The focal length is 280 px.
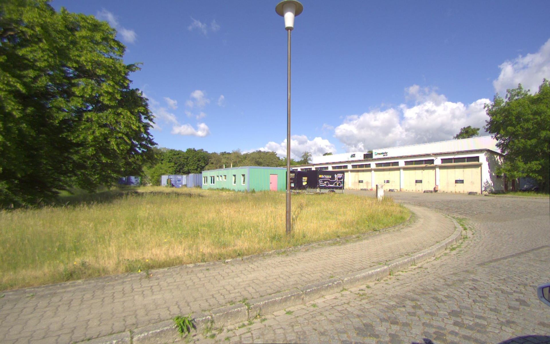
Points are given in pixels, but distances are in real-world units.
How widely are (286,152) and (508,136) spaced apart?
124 feet

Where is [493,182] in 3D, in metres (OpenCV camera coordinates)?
(28.84, 1.03, 37.66)

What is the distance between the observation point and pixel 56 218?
665 cm

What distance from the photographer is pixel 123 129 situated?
527 inches

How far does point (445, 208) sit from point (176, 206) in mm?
14599

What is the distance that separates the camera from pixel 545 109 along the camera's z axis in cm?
2954

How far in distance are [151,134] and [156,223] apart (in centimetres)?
990

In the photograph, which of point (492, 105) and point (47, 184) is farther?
point (492, 105)

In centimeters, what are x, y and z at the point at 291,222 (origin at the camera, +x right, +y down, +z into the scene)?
(38, 117, 719)

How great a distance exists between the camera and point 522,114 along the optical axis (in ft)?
102

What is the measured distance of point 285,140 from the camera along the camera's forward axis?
648cm

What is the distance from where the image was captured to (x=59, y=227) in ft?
21.7

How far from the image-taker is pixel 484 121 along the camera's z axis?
3610 centimetres

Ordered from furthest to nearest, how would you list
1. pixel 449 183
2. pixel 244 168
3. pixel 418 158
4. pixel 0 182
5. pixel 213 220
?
1. pixel 418 158
2. pixel 449 183
3. pixel 244 168
4. pixel 0 182
5. pixel 213 220

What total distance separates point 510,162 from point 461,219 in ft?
94.3

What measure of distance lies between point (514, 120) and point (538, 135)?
10.3 meters

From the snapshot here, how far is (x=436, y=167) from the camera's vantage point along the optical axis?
41.7 metres

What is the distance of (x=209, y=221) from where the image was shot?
767cm

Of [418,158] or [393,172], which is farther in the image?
[393,172]

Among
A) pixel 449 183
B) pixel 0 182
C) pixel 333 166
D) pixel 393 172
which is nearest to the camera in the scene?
pixel 0 182

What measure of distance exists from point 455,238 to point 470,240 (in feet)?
1.19

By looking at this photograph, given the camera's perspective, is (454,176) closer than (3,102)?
No

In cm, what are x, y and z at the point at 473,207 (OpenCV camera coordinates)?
(1134, 184, 1630)
